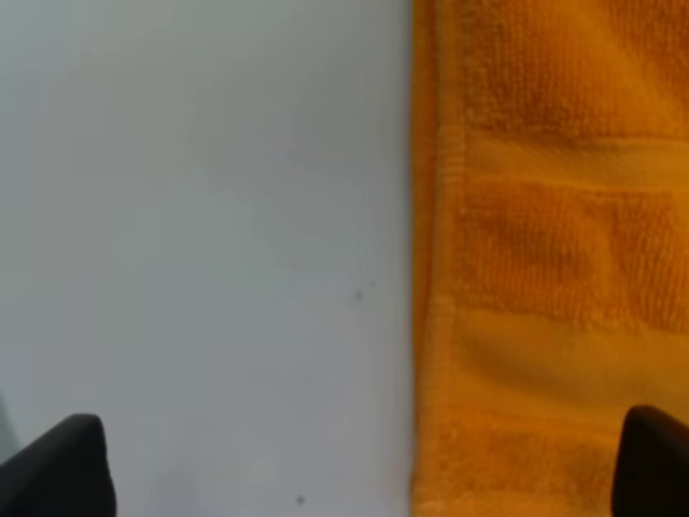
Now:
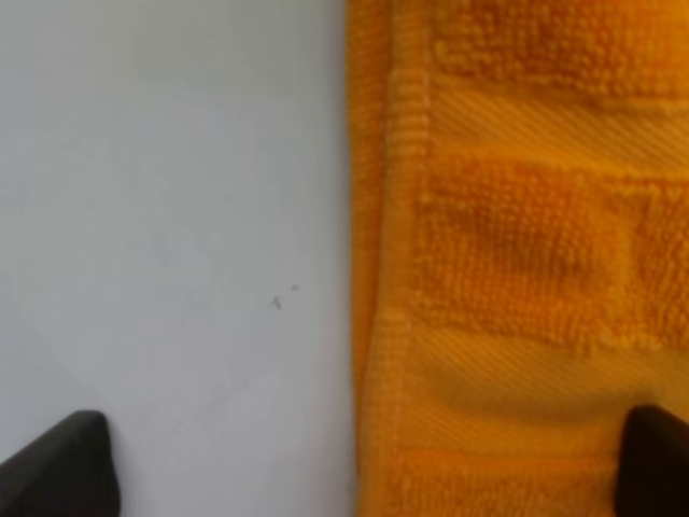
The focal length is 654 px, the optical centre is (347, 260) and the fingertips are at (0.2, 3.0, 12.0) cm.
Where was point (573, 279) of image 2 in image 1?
[568, 267]
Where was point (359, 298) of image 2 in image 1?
[417, 290]
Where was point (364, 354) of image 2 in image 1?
[421, 333]
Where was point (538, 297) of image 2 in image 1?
[544, 282]
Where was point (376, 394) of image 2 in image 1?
[430, 362]
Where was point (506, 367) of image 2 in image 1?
[524, 339]
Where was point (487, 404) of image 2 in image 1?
[512, 370]
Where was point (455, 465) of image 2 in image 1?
[490, 421]
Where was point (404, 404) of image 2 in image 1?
[451, 370]
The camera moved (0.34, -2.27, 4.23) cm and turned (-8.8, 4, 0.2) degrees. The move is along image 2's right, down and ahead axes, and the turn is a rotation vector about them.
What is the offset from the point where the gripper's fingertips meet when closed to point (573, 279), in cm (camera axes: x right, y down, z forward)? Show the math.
Same point in image 1: (568, 267)
Lens distortion: small
Corrected for the turn = (568, 267) rotated by (8.8, -4, -0.2) degrees = (520, 166)
Parallax in y = 166 − 279 = -113 px
Pixels from centre = 166 − 260 = -94 px
Depth = (focal length × move down − pixels from centre × move ahead) / parallax = (654 × (-2.27) − (-94) × 4.23) / (-113) = (-1484.58 − (-397.62)) / (-113) = -1086.96 / (-113) = 9.6 cm
Right of the camera = (x − centre x) × depth / focal length = (573 − 347) × 9.6 / 654 = 3.3 cm
Down from the camera = (y − centre y) × depth / focal length = (279 − 260) × 9.6 / 654 = 0.3 cm
From the fingertips = (right, down, depth) − fingertips = (3.3, 0.3, 9.6) − (0.2, 3.0, 12.0) = (3.1, -2.7, -2.4) cm
Between the fingers? no
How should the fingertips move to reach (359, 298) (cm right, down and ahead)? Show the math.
Same point in image 1: (417, 290)
Lens distortion: small
Corrected for the turn = (417, 290) rotated by (8.8, -4, -0.2) degrees = (371, 189)
Parallax in y = 189 − 298 = -109 px
Pixels from centre = 189 − 260 = -71 px
Depth = (focal length × move down − pixels from centre × move ahead) / parallax = (654 × (-2.27) − (-71) × 4.23) / (-109) = (-1484.58 − (-300.33)) / (-109) = -1184.25 / (-109) = 10.9 cm
Right of the camera = (x − centre x) × depth / focal length = (359 − 347) × 10.9 / 654 = 0.2 cm
Down from the camera = (y − centre y) × depth / focal length = (298 − 260) × 10.9 / 654 = 0.6 cm
From the fingertips = (right, down, depth) − fingertips = (0.2, 0.6, 10.9) − (0.2, 3.0, 12.0) = (0.0, -2.4, -1.1) cm
Between the fingers? no
